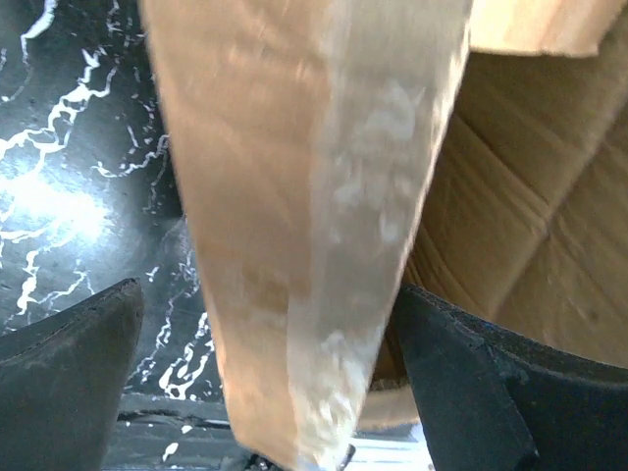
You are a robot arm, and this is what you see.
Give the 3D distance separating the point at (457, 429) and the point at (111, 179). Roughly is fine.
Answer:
318 mm
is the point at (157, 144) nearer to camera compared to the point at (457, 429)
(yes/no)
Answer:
no
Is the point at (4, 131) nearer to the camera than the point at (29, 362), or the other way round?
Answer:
the point at (29, 362)
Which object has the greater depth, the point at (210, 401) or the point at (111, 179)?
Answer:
the point at (210, 401)
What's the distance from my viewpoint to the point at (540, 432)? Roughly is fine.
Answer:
70 mm
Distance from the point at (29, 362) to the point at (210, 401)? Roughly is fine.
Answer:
450 mm
